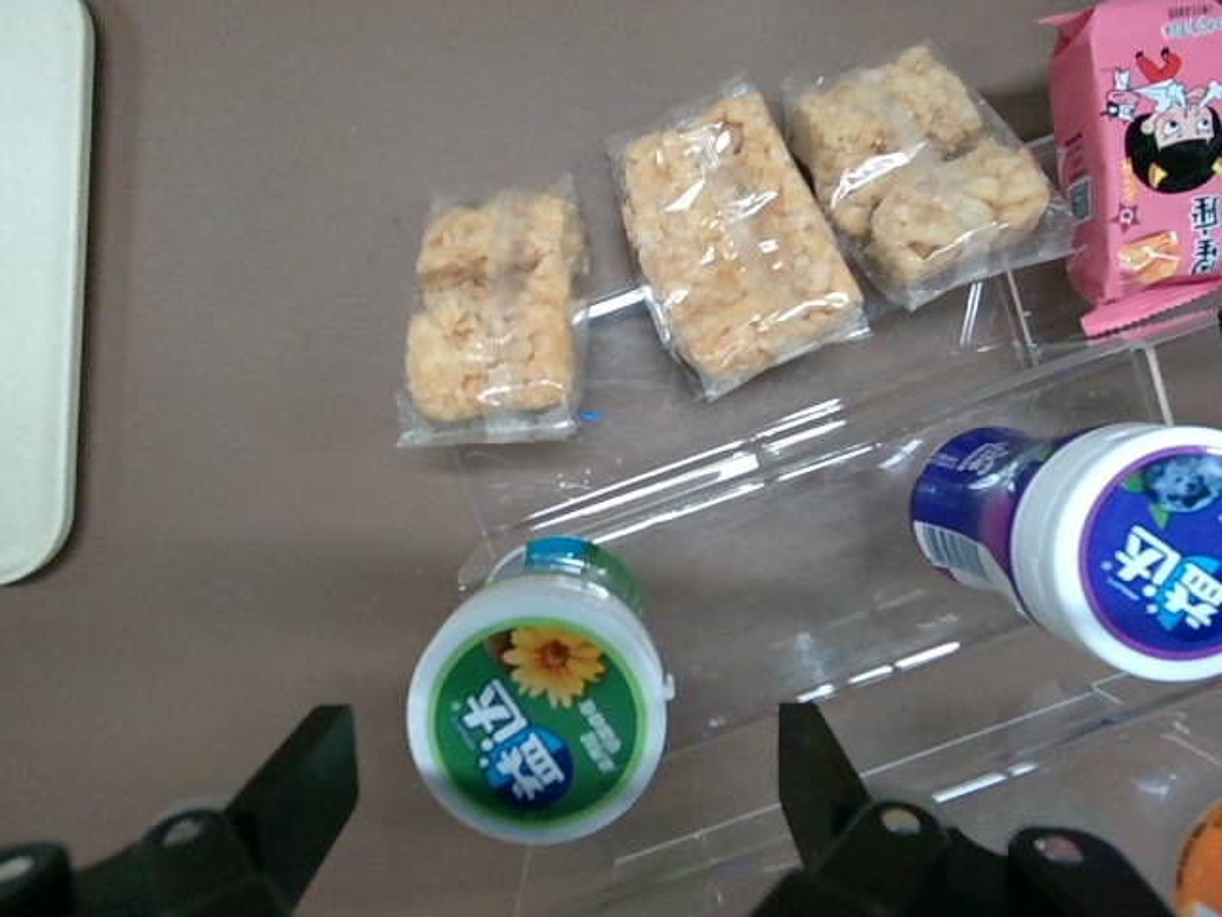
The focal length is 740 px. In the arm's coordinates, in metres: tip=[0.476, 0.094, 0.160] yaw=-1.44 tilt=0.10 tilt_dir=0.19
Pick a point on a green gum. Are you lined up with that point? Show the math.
Green gum: pixel (541, 709)
Where the gripper would land: (573, 712)
Offset right in the picture ≈ -0.007 m
Offset up in the picture ≈ 0.001 m
Picture right, in the arm's axes = (cos(yaw), sin(yaw)) = (cos(-1.44), sin(-1.44)) = (0.130, -0.991)
Picture up, in the arm's axes = (-sin(yaw), cos(yaw)) = (0.991, 0.130)
Move = offset right × picture right + offset up × picture up = -0.007 × (0.130, -0.991) + 0.001 × (0.991, 0.130) = (0.000, 0.007) m
New position = tip + move = (0.476, 0.094) + (0.000, 0.007) = (0.476, 0.101) m
Length of the move = √(0.000² + 0.007²) = 0.007 m
Lined up (within 0.02 m)? 0.007 < 0.02, so yes
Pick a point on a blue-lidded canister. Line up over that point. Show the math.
Blue-lidded canister: pixel (1085, 545)
Where the gripper would land: (573, 712)
Offset right in the picture ≈ 0.108 m
Offset up in the picture ≈ 0.033 m
Picture right, in the arm's axes = (cos(yaw), sin(yaw)) = (cos(-1.44), sin(-1.44)) = (0.130, -0.991)
Picture up, in the arm's axes = (-sin(yaw), cos(yaw)) = (0.991, 0.130)
Move = offset right × picture right + offset up × picture up = 0.108 × (0.130, -0.991) + 0.033 × (0.991, 0.130) = (0.047, -0.103) m
New position = tip + move = (0.476, 0.094) + (0.047, -0.103) = (0.523, -0.009) m
Length of the move = √(0.047² + (-0.103)²) = 0.113 m
Lined up to begin with (within 0.02 m)? 0.113 ≥ 0.02, so no
